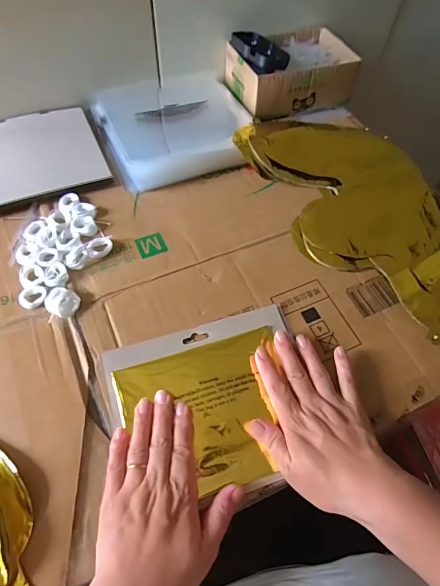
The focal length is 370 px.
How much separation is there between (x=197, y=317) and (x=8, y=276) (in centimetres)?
22.4

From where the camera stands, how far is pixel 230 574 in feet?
1.867

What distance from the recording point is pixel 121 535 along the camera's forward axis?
0.283 m

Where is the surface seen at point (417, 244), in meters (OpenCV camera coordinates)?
(0.246, -0.060, 0.465)

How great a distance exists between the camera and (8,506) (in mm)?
301

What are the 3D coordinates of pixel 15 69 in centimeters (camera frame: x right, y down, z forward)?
(-41.6, -45.4, 75.9)

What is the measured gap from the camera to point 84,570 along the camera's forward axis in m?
0.297

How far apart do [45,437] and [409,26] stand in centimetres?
157.1

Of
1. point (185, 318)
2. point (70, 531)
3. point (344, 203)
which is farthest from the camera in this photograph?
point (344, 203)

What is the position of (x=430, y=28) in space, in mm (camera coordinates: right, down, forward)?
(673, -846, 1194)

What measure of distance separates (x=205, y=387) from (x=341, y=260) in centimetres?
22.7

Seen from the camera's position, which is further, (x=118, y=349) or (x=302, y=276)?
(x=302, y=276)

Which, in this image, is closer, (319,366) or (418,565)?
(418,565)

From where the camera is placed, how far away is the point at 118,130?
552 mm

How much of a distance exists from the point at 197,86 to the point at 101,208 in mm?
323

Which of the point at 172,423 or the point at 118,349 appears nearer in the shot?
the point at 172,423

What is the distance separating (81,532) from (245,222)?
0.370m

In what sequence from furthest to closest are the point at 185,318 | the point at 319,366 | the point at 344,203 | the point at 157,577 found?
1. the point at 344,203
2. the point at 185,318
3. the point at 319,366
4. the point at 157,577

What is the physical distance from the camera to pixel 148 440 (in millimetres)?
332

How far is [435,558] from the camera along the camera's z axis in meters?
0.279

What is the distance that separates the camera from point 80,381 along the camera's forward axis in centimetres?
37.1

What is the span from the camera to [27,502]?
308mm

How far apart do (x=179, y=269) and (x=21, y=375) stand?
0.198 m
